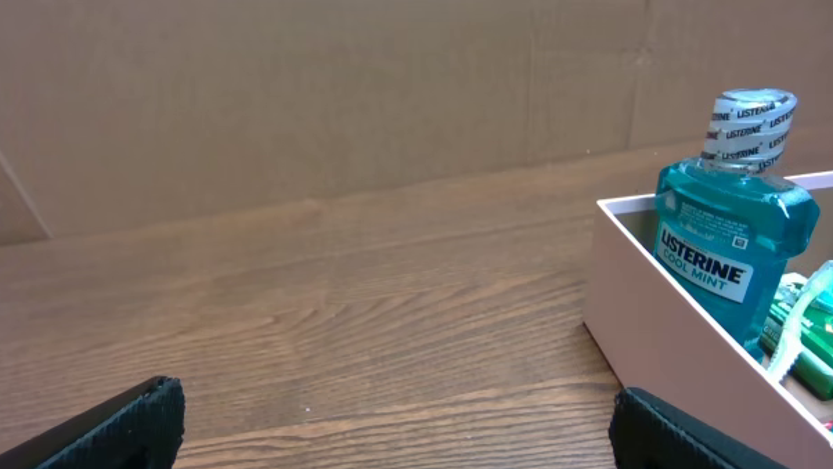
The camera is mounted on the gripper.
[request] Distance the end effector must still advance to draw even with the bottle? In cm, please. Roughly is fine.
[reply] 14 cm along the approach axis.
[request] side-to-side offset of the bottle from fingertips
In cm, please. Roughly is fine.
[reply] Looks like 17 cm right.
